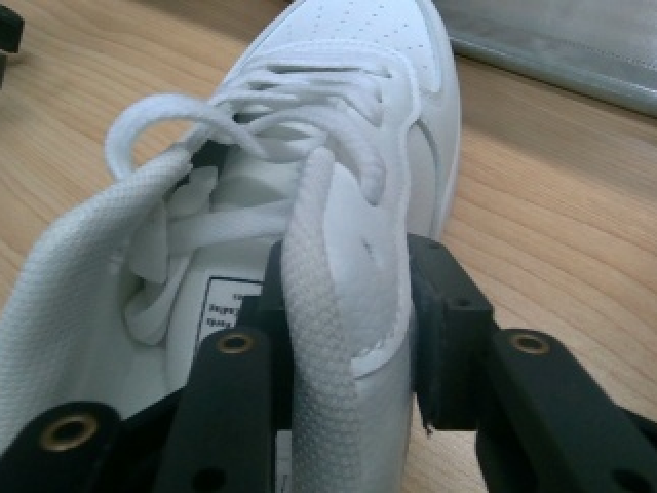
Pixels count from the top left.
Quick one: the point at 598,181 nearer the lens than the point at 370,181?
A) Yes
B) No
B
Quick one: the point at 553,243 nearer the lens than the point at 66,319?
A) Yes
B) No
B
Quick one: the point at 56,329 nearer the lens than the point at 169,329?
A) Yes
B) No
A
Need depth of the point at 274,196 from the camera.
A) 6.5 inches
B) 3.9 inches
B
